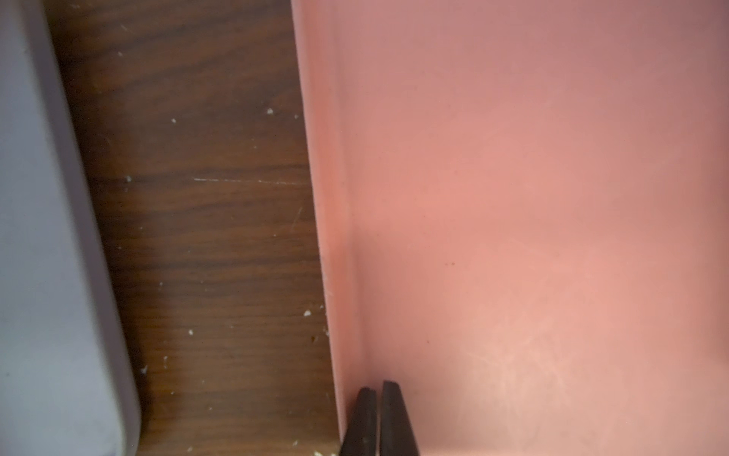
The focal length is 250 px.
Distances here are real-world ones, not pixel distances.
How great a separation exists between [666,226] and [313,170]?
122 millimetres

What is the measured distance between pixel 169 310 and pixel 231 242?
0.129 feet

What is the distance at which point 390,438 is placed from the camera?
0.067m

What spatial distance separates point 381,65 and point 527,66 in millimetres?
49

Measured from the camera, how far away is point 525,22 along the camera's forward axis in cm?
8.4

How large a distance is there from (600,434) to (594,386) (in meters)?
0.019

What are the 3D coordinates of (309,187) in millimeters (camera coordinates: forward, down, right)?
(95, -18, -20)

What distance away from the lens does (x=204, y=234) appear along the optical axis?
0.332ft

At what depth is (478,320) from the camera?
0.308 feet

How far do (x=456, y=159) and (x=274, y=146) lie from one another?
6.6 cm

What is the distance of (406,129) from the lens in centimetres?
9.0

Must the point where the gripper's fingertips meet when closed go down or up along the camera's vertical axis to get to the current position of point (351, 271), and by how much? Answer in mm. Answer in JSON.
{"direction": "up", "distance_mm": 39}

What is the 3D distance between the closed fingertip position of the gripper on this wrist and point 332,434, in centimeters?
2.9

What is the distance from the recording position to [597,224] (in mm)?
87

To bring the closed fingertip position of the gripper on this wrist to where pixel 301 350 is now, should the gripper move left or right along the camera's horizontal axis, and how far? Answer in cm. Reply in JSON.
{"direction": "left", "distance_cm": 2.5}

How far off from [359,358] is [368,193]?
0.059m

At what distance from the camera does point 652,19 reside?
0.263 feet

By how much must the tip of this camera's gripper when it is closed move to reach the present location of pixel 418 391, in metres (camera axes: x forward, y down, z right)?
(0.003, 0.004, 0.021)

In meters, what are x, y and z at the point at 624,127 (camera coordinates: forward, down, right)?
(0.084, -0.035, 0.086)

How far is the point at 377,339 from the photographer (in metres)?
0.097

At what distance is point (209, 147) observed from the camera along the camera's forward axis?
3.84 inches

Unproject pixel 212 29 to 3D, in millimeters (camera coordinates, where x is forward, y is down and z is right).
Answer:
(93, -72, -56)
